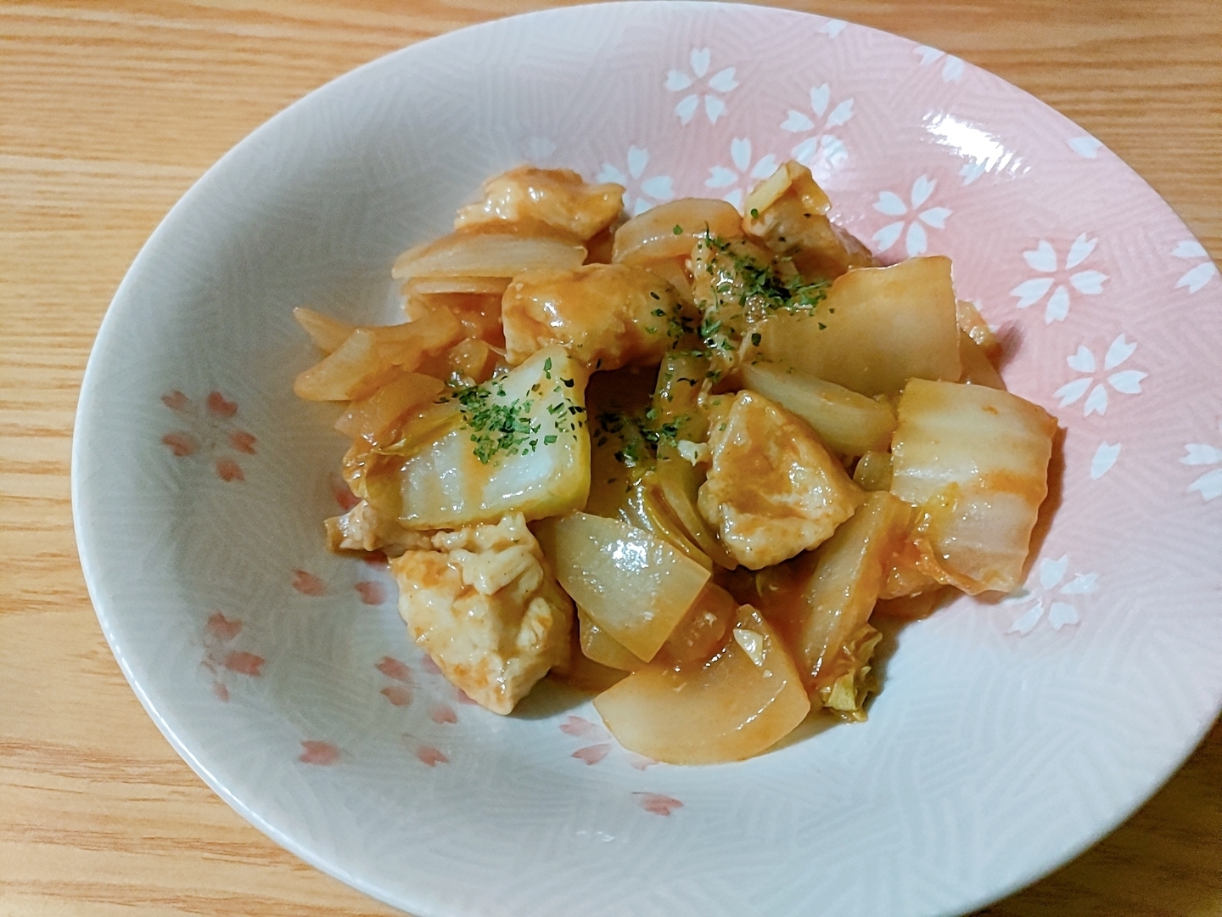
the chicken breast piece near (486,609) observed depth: 226 mm.
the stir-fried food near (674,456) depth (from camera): 243 mm.
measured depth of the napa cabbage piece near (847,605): 227 mm.
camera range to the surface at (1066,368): 245 mm.
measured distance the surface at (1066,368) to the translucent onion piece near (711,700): 96 mm.
